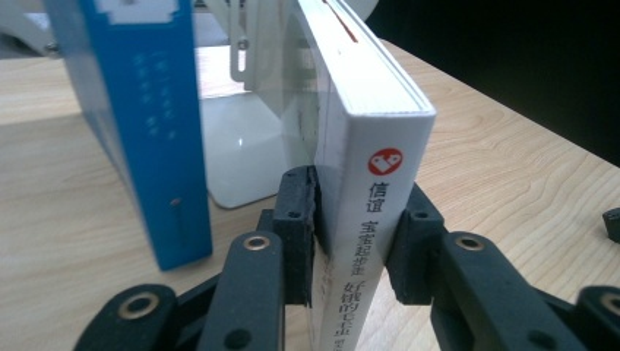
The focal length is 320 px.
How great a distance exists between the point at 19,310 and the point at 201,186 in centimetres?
9.6

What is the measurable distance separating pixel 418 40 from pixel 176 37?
1.347 meters

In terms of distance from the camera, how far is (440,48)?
1150mm

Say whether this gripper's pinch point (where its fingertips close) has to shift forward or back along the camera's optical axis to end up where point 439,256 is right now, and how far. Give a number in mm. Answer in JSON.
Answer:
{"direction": "back", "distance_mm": 40}

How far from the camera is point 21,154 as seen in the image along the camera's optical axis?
20.5 centimetres

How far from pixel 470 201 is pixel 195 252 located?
198mm

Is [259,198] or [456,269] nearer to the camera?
[456,269]

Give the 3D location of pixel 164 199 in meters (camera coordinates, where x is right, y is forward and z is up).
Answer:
(-0.061, 0.131, -0.010)

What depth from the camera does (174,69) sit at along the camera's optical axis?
0.100 metres

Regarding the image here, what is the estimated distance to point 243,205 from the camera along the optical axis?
202 mm

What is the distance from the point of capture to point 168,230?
144 mm

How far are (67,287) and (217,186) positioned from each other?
0.092 metres

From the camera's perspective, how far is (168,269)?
0.162 m

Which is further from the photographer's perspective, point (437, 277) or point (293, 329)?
point (293, 329)

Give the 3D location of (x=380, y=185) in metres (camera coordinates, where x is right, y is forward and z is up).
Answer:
(0.015, 0.070, -0.002)

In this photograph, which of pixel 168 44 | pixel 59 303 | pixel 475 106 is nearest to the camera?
pixel 168 44

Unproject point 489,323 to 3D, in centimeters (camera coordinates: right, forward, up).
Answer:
(2.9, 5.1, -2.4)

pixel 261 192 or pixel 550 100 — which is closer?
pixel 261 192

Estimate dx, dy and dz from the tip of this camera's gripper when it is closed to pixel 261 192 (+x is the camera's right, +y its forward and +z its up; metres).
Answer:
(-0.043, 0.097, -0.004)

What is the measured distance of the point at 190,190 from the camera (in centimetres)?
13.6

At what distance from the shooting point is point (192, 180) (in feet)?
0.437

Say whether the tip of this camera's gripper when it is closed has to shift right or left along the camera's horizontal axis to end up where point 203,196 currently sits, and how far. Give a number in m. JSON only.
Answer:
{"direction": "left", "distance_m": 0.058}

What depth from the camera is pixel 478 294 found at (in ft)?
0.185

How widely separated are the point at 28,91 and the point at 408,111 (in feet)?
1.055

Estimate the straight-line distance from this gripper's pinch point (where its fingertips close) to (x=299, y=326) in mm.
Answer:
76

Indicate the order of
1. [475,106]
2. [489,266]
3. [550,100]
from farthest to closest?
1. [550,100]
2. [475,106]
3. [489,266]

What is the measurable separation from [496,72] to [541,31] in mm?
149
